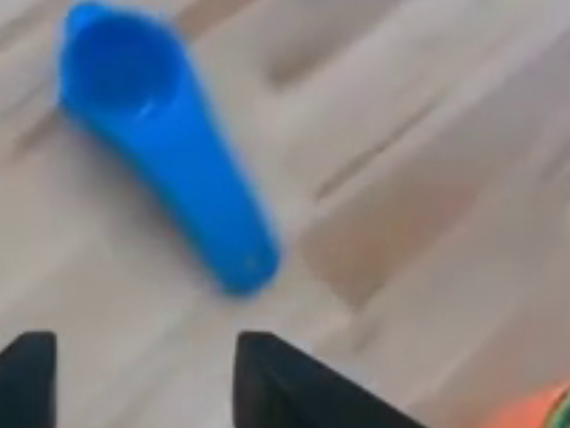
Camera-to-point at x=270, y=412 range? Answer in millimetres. 93
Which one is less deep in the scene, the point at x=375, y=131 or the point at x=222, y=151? point at x=222, y=151
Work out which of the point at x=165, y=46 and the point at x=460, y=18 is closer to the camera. point at x=165, y=46
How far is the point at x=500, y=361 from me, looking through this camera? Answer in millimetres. 416
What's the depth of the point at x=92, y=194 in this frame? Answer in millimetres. 368
